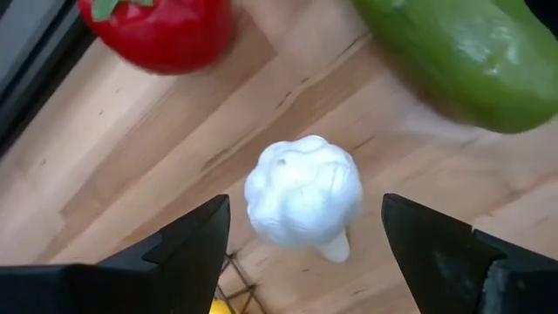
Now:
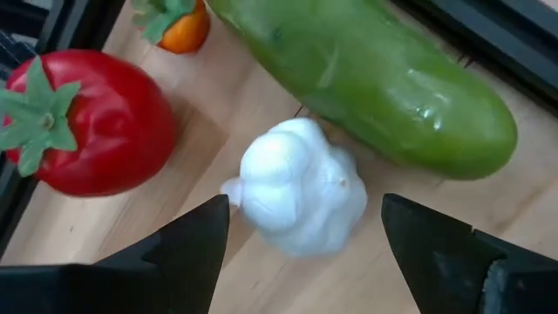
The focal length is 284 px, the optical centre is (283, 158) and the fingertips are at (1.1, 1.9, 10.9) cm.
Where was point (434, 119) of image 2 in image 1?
[492, 62]
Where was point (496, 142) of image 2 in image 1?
[549, 98]
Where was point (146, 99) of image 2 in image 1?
out of view
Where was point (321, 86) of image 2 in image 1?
[394, 6]
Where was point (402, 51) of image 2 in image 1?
out of view
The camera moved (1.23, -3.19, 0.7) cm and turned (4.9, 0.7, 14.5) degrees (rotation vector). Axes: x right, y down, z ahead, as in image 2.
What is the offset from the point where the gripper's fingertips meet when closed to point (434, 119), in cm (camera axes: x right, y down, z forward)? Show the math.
Match in image 1: (492, 62)
Lens distortion: small
With the camera's turn undone = (492, 62) rotated by (-4.9, -0.7, -14.5) degrees = (454, 42)
Parallax in y = 42 - 119 = -77 px
Pixels from centre = 42 - 158 = -116 px
Depth = (focal length * move down - pixels from centre * move ahead) / parallax = (284 * (-3.19) - (-116) * 0.7) / (-77) = (-905.96 - (-81.2)) / (-77) = -824.76 / (-77) = 10.7 cm
Right of the camera = (x - centre x) * depth / focal length = (434 - 283) * 10.7 / 284 = 5.7 cm
Down from the camera = (y - centre y) * depth / focal length = (119 - 158) * 10.7 / 284 = -1.5 cm
From the fingertips = (right, down, depth) - fingertips = (5.7, -1.5, 10.7) - (1.1, 1.9, 10.9) = (4.6, -3.4, -0.2) cm
Between the fingers? no
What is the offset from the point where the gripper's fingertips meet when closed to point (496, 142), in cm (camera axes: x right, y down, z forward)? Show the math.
Match in image 1: (549, 98)
Lens distortion: small
With the camera's turn undone = (549, 98) rotated by (-4.9, -0.7, -14.5) degrees = (517, 62)
Parallax in y = 62 - 142 = -80 px
Pixels from centre = 62 - 158 = -96 px
Depth = (focal length * move down - pixels from centre * move ahead) / parallax = (284 * (-3.19) - (-96) * 0.7) / (-80) = (-905.96 - (-67.2)) / (-80) = -838.76 / (-80) = 10.5 cm
Right of the camera = (x - centre x) * depth / focal length = (496 - 283) * 10.5 / 284 = 7.9 cm
Down from the camera = (y - centre y) * depth / focal length = (142 - 158) * 10.5 / 284 = -0.6 cm
From the fingertips = (right, down, depth) - fingertips = (7.9, -0.6, 10.5) - (1.1, 1.9, 10.9) = (6.8, -2.5, -0.4) cm
Between the fingers? no
